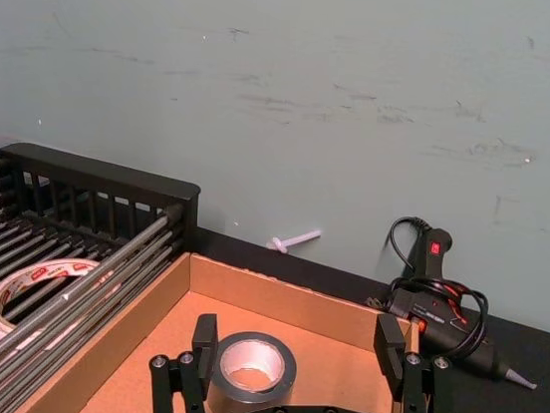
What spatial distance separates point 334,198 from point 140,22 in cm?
27.0

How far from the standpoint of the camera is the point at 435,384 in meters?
0.14

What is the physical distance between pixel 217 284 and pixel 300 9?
254mm

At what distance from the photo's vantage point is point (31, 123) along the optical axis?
0.52m

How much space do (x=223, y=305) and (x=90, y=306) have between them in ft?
0.41

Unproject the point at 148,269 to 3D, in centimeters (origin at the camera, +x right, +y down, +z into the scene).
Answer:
(-9.9, 5.0, 31.1)

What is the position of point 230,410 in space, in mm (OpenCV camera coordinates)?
(-26, 122, 234)

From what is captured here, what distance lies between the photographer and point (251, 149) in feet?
1.36

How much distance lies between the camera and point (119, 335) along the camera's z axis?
269mm

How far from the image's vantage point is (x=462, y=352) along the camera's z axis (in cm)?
29.3

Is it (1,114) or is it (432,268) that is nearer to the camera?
(432,268)

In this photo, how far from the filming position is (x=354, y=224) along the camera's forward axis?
40.2cm

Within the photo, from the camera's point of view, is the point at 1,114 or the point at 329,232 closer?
the point at 329,232

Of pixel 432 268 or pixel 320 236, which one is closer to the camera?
pixel 432 268

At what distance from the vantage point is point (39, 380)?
8.65 inches

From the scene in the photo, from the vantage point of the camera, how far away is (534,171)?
32.1 cm

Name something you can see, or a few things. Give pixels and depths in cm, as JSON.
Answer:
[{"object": "glue gun", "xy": [439, 297], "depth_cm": 31.9}, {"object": "brown box", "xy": [291, 303], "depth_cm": 33.0}, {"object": "silver tape", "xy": [252, 365], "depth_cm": 28.8}]

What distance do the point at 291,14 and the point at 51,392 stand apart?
1.099 ft
